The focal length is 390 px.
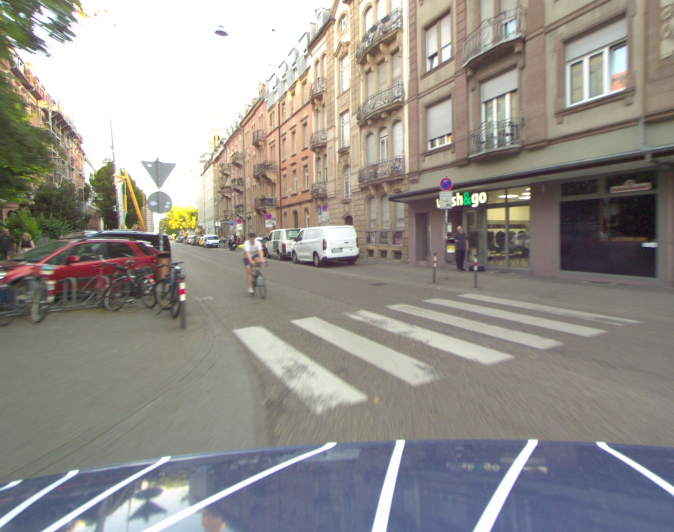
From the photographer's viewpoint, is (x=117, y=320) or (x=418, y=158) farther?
(x=418, y=158)

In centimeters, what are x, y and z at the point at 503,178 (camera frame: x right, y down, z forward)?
(587, -305, 1274)

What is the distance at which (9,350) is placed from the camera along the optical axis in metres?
6.73

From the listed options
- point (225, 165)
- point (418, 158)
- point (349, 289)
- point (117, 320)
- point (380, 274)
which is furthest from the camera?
point (225, 165)

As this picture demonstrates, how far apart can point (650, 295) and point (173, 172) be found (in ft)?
39.8

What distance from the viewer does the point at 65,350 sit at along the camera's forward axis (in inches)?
263

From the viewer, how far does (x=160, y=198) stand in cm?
1079

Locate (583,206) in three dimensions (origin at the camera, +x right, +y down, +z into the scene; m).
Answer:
(6.95, -1.65, 9.90)

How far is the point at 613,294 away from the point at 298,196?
27637mm

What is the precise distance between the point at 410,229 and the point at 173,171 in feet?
34.8

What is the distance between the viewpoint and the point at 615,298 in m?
7.90

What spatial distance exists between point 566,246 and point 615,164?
3.10m

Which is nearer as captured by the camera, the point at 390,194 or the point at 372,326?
the point at 372,326

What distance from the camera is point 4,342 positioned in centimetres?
721

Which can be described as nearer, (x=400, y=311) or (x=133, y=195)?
(x=400, y=311)

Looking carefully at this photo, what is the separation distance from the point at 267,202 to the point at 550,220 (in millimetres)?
34768

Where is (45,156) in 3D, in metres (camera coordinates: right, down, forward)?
(-7.47, -2.94, 11.61)

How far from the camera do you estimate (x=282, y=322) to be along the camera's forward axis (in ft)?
26.6

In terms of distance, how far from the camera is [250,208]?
50806 millimetres

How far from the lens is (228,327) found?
8.12 meters

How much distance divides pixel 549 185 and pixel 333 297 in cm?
727

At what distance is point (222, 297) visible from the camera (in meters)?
12.1

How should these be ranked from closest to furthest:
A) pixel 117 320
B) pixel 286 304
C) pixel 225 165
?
pixel 117 320
pixel 286 304
pixel 225 165
